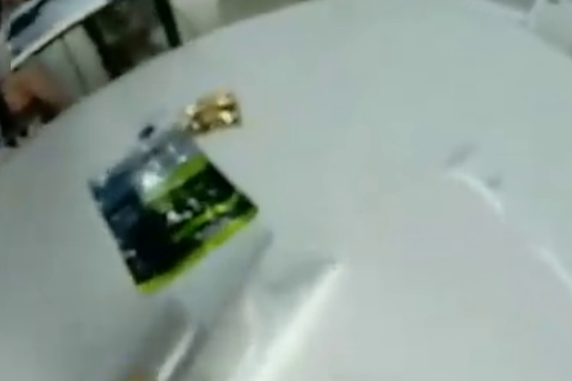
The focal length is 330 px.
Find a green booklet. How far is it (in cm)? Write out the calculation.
Position in the image: (172, 206)
Edge pixels: (117, 242), (216, 167)
Size in the image = √((216 − 117)² + (242 − 167)²) = 124 px
Physical size ≈ 11.3 cm
Depth = focal length × physical size ÷ size in the image = 330 × 11.3 ÷ 124 = 30.1 cm
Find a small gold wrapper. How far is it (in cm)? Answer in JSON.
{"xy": [214, 108], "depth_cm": 35.3}
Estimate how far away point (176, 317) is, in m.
0.23
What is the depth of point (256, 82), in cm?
37.3
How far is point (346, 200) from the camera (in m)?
0.26
